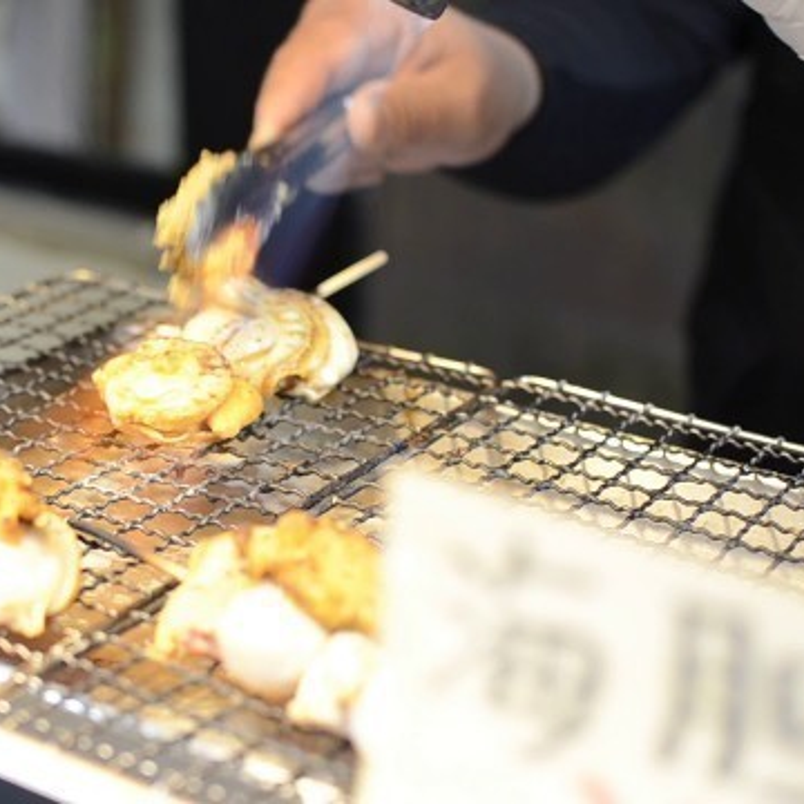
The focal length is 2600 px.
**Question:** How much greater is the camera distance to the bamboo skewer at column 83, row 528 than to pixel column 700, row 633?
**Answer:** Approximately 0.252 metres

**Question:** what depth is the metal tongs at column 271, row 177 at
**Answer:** Approximately 1.196 metres

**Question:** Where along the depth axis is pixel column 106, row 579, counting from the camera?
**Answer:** Approximately 1.015 metres

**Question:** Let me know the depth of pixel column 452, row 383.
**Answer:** Approximately 1.166 metres

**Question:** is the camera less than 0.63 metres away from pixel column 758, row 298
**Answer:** No

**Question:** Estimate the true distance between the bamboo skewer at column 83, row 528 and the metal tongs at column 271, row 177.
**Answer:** Approximately 0.236 metres

